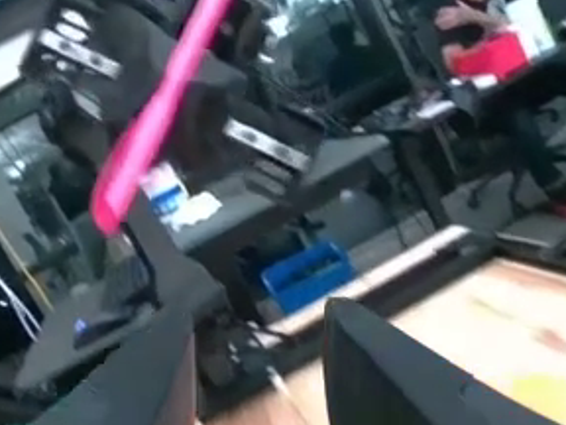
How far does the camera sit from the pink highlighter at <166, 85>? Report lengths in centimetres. 31.8 centimetres.
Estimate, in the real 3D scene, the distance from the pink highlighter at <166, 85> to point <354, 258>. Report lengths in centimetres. Close to 354.3 centimetres.
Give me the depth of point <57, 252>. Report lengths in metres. Somewhere near 3.533 metres.
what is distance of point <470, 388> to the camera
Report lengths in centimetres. 7.4 centimetres from the camera.
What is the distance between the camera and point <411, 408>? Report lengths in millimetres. I'd say 70 millimetres.
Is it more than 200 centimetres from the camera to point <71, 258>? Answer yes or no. yes
